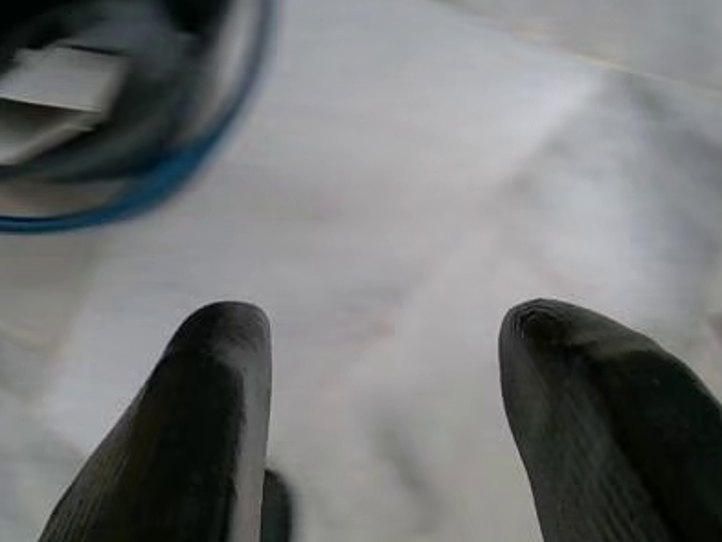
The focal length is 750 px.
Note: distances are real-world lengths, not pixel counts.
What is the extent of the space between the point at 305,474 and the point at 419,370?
5.15 inches

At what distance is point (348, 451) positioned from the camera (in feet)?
2.060

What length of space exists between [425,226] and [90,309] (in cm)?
29.6

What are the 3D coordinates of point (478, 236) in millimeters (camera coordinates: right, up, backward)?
(100, 30, -659)

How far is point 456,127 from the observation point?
0.664m

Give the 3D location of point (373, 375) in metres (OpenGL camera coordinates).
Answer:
(0.009, -0.090, -0.637)

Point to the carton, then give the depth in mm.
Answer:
[22,100], 386 mm

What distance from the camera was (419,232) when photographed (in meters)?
0.652

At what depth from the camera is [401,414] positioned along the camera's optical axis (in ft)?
2.087

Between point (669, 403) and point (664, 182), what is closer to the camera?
point (669, 403)

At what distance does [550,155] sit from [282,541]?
0.404m

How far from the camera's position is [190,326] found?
0.277ft

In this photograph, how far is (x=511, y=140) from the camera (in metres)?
0.669

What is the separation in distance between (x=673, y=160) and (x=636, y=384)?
66.7cm

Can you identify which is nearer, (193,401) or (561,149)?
(193,401)

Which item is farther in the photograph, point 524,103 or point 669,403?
point 524,103

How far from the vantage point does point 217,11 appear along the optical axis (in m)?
0.384

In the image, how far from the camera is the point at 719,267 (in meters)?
0.680
